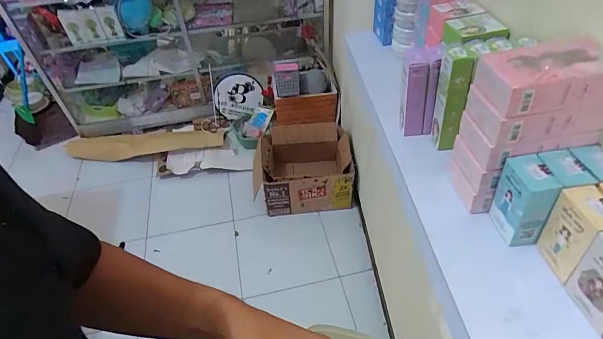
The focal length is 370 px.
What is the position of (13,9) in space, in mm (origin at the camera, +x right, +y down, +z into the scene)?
(-1129, -629, 1444)

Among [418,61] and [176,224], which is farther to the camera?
[176,224]

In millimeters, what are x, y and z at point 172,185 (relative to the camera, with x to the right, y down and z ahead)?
(-627, 80, 1793)

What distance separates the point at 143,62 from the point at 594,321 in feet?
5.93

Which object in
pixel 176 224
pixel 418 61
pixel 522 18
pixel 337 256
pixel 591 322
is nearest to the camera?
pixel 591 322

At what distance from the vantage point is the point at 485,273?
14.56 inches

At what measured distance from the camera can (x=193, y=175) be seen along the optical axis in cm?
178.2

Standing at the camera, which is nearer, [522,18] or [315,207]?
[522,18]

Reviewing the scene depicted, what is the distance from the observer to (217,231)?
1.70 metres

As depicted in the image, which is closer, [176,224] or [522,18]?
[522,18]

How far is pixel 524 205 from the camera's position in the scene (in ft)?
1.12

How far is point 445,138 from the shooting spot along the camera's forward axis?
1.589 feet

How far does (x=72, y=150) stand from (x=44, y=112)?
1.461ft

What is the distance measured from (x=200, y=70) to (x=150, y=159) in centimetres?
49.7

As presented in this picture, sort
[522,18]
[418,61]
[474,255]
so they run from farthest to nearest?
[522,18], [418,61], [474,255]

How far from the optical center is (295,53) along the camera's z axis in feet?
6.41

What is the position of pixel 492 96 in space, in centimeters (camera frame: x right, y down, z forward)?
(17.8, -6.8, 34.2)

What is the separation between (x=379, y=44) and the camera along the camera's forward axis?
737mm

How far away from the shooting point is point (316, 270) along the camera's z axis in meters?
1.51

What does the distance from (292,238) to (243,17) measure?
1.23m

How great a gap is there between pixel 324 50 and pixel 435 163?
1.34 m

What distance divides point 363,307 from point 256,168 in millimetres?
710

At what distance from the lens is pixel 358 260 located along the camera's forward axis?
58.92 inches
